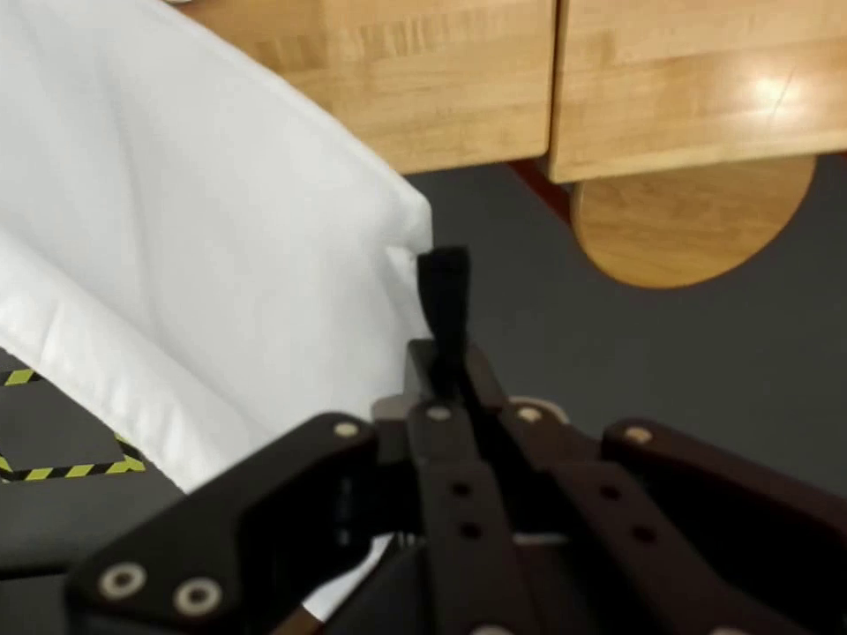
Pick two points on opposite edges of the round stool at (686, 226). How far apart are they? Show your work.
Real size ≈ 31.3 cm
Endpoints: (577, 240), (793, 214)
Size in pixels = √((793 − 577)² + (240 − 214)²) = 218 px
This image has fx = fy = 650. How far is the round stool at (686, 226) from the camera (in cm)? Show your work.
Depth = focal length × real size / size in pixels = 650 × 31.3 / 218 = 93.3 cm
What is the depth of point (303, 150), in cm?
17.7
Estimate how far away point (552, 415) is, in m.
0.127
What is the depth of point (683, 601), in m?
0.073
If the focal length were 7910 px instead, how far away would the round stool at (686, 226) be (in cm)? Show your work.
Depth = focal length × real size / size in pixels = 7910 × 31.3 / 218 = 1135.7 cm
